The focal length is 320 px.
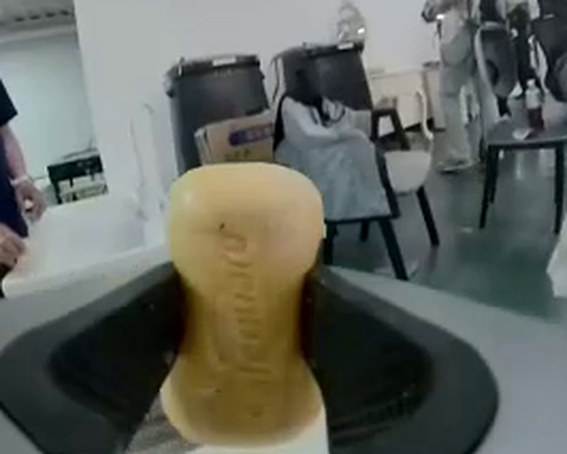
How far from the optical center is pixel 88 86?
3.934 feet

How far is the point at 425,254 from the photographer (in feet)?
4.711

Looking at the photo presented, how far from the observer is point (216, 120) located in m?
1.614

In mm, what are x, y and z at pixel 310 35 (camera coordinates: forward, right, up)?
(2466, 272, 1644)

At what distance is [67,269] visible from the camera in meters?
0.657

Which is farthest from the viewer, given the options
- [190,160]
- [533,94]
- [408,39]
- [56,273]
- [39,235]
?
[408,39]

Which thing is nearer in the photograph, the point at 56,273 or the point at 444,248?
the point at 56,273

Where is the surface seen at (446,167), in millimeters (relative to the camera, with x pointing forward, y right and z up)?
(2410, 1282, 401)

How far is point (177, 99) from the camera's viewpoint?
1.560 m

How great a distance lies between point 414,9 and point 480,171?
2.553 meters

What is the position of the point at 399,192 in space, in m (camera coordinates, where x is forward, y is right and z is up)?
(0.985, 0.357, 0.092)

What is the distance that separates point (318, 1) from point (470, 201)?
2146mm

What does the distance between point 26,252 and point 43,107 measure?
390.9 cm

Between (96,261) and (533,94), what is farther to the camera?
(533,94)

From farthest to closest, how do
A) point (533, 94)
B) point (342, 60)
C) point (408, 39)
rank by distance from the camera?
point (408, 39)
point (342, 60)
point (533, 94)

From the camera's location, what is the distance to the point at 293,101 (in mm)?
1159

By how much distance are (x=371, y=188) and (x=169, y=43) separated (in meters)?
1.653

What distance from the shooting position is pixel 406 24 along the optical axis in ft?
10.564

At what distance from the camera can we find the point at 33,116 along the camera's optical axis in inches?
131.60

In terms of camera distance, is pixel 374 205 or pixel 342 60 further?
pixel 342 60

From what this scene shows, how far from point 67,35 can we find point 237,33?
3.015 m

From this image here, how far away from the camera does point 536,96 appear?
113.3cm

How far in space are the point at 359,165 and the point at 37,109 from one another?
4.390 m
